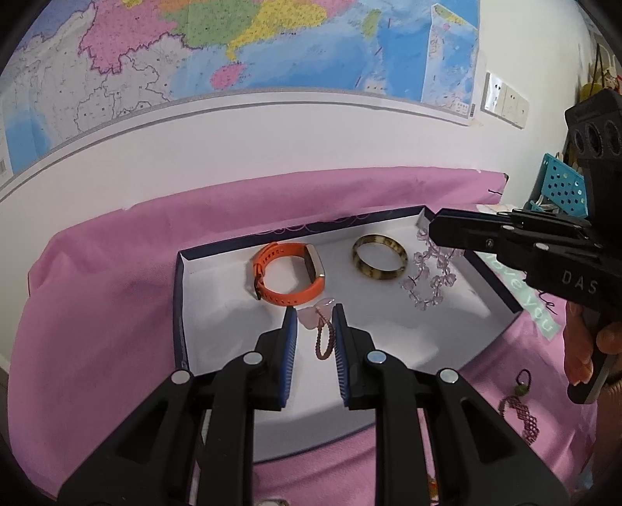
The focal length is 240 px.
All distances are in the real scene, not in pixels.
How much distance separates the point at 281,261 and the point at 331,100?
20.6 cm

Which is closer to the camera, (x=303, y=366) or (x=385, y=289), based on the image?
(x=303, y=366)

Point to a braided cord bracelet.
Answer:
(325, 339)

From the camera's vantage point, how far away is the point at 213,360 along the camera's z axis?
0.158 m

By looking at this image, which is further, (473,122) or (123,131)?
(473,122)

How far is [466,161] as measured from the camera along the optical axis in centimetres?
40.4

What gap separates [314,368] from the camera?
16.3cm

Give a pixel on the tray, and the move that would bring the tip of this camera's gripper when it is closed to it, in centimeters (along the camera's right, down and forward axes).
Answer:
[183,311], offset (-10.5, 1.4, 3.9)

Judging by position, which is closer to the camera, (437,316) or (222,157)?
(437,316)

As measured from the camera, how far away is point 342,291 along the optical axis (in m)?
0.217

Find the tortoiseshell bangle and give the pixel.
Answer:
[380, 263]

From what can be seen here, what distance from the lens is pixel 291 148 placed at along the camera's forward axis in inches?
11.14

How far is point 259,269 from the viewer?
0.688 ft

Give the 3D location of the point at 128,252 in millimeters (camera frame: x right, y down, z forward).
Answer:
(-234, 2, 239)

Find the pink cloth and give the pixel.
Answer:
(97, 311)

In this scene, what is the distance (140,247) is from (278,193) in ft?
0.629

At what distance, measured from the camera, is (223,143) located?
0.247 m

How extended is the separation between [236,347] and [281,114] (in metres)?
0.251

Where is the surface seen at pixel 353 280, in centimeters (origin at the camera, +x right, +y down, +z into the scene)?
(4.0, 2.8, 22.6)

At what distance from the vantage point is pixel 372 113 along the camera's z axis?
0.930 ft

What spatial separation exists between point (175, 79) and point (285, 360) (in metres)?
0.277
